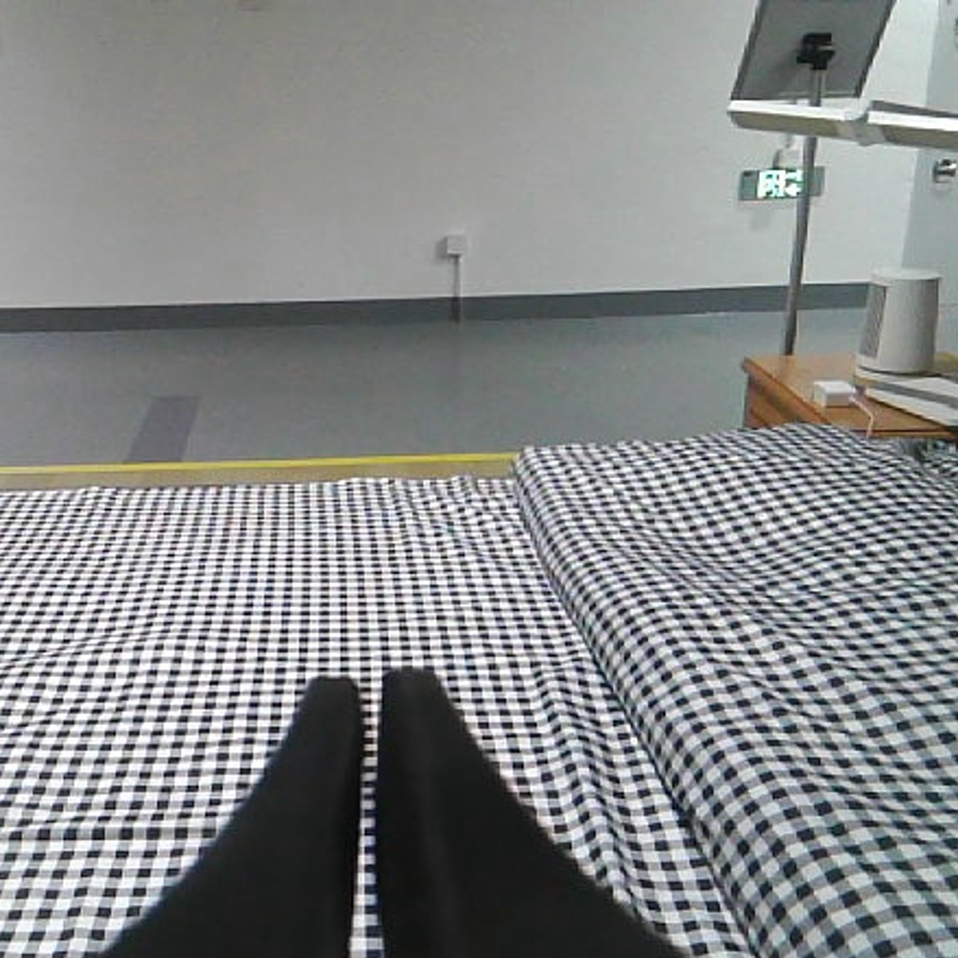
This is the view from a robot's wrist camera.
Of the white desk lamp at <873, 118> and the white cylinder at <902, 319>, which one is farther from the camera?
white cylinder

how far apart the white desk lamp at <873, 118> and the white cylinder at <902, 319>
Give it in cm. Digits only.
47.7

